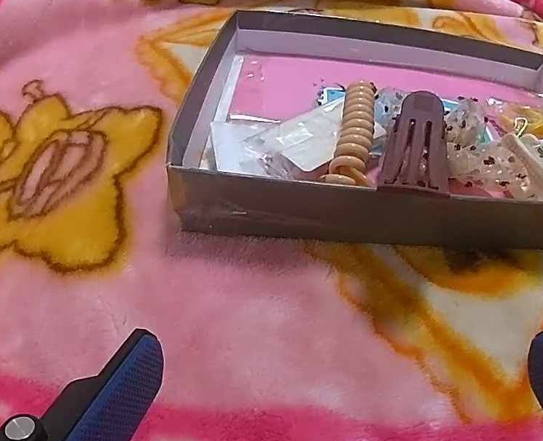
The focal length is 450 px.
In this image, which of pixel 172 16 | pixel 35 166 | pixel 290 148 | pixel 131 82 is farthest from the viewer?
pixel 172 16

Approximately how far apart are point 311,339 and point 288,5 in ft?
1.380

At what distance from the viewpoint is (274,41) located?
0.374 metres

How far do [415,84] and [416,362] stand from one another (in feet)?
0.842

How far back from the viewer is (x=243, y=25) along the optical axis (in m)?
0.367

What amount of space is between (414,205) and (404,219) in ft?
0.036

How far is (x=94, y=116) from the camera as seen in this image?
0.304 meters

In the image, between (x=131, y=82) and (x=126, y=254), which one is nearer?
(x=126, y=254)

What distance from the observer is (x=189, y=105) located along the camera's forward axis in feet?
0.815

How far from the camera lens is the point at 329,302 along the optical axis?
198 mm

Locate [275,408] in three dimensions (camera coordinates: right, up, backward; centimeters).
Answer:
(0.0, -7.1, -16.1)

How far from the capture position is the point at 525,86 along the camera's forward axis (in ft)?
1.231

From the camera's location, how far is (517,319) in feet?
0.625

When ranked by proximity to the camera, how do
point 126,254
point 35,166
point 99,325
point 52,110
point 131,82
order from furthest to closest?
1. point 131,82
2. point 52,110
3. point 35,166
4. point 126,254
5. point 99,325

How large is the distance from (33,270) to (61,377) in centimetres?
6.2

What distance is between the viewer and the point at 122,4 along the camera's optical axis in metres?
0.426

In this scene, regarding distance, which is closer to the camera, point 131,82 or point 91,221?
point 91,221

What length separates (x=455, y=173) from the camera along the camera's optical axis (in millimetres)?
232

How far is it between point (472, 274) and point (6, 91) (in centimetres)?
37.4

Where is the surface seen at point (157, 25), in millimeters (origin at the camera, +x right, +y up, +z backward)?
(-124, 197, -423)

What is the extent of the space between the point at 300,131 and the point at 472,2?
0.416 meters

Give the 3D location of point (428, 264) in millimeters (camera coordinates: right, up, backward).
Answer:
(78, -22, -216)

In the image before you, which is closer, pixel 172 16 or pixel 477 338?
pixel 477 338
